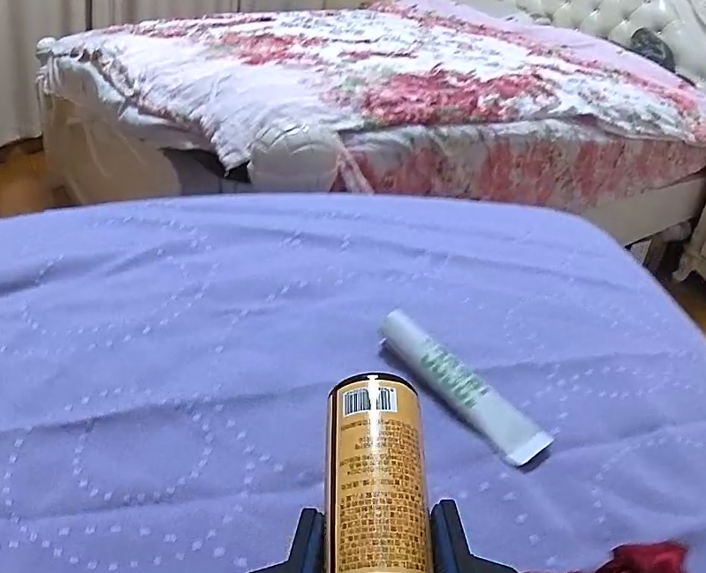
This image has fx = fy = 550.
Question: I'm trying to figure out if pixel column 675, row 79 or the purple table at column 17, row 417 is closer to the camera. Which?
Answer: purple table at column 17, row 417

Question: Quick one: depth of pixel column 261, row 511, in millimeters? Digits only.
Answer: 177

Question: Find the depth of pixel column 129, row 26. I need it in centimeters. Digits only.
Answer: 147.5

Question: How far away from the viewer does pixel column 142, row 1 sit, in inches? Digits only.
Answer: 92.6

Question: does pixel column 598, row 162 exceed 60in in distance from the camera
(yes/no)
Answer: No

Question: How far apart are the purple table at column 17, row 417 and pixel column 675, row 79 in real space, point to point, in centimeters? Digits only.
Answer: 193.1

